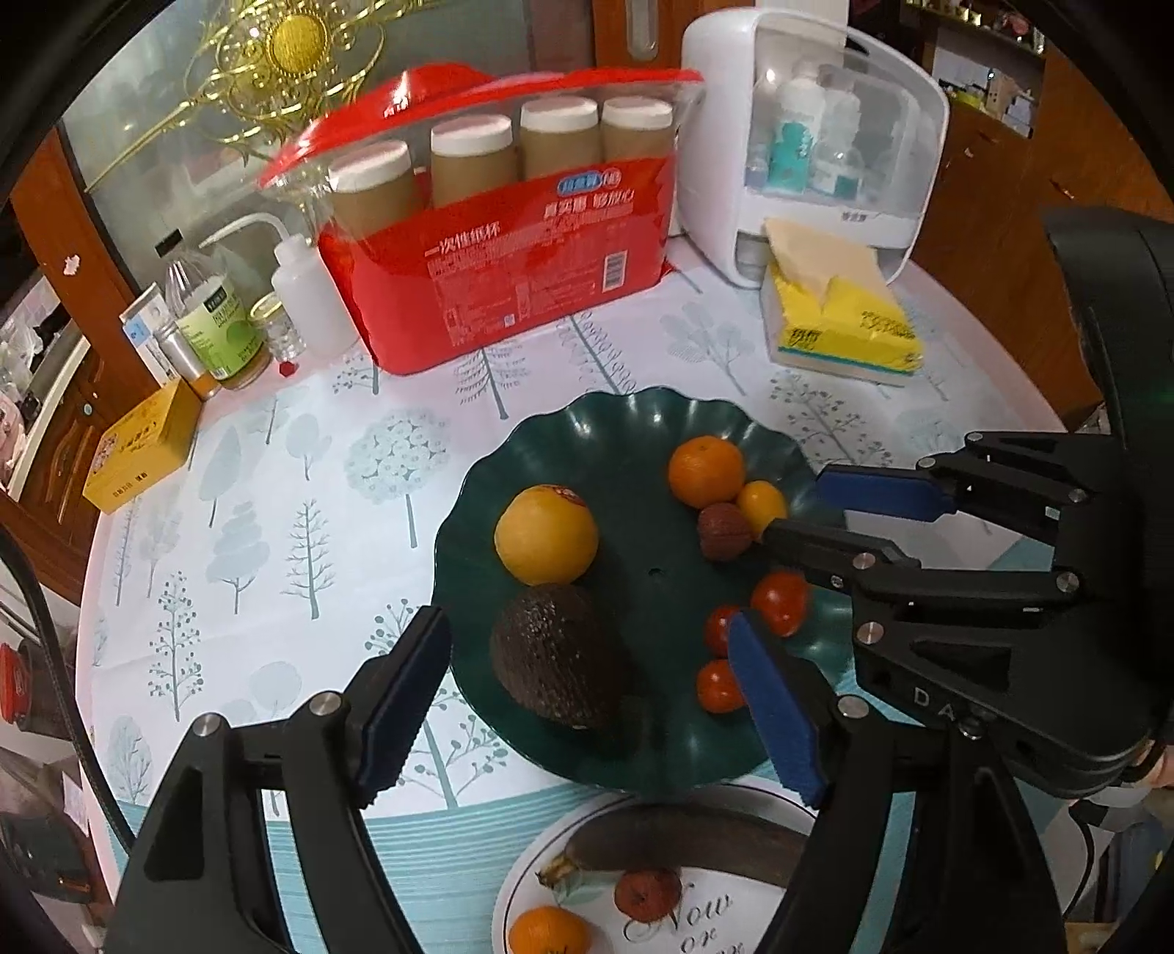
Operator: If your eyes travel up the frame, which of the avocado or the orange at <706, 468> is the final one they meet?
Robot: the orange
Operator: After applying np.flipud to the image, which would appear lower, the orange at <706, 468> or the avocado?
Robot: the orange
